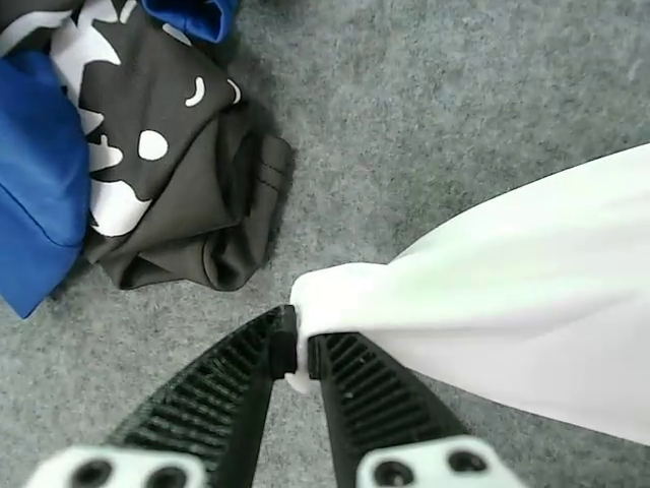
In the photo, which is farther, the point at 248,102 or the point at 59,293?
the point at 59,293

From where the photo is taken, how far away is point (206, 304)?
0.202 meters

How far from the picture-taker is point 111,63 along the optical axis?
156mm

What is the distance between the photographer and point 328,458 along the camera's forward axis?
0.200m

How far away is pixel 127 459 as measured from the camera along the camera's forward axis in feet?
0.245

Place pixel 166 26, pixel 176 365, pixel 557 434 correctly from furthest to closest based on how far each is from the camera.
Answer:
pixel 176 365
pixel 557 434
pixel 166 26

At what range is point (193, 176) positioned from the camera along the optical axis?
0.525 feet

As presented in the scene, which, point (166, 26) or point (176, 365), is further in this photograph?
point (176, 365)

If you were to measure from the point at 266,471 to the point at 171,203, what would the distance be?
0.418ft

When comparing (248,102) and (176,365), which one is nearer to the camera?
(248,102)

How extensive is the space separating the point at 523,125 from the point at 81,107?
6.14 inches

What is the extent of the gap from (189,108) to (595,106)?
5.54 inches

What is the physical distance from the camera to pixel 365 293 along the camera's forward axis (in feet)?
0.455

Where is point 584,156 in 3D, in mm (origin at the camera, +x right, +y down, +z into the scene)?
(97, -30, 165)

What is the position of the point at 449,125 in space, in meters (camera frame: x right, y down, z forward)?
(0.050, -0.042, 0.172)

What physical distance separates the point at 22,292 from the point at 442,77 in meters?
0.189

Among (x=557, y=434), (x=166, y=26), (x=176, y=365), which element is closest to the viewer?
(x=166, y=26)

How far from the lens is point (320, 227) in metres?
0.187

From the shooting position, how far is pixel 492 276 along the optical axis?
0.450ft

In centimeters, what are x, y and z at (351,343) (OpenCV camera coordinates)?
(1.0, 2.6, 11.7)

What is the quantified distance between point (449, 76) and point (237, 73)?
0.081 metres

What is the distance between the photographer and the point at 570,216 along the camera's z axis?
0.436ft

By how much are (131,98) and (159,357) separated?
114 millimetres
